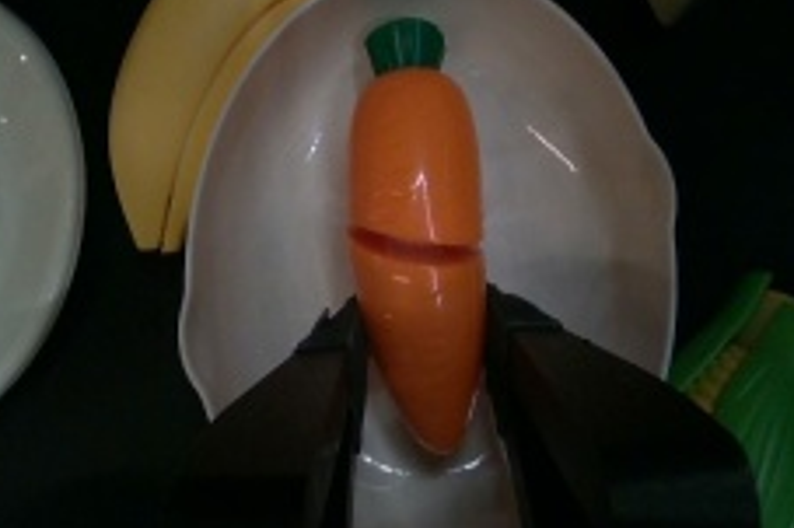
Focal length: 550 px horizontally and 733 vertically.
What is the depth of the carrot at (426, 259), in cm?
13.1
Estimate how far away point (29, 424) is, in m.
0.152
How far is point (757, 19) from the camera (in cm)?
16.9
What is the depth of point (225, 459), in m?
0.077
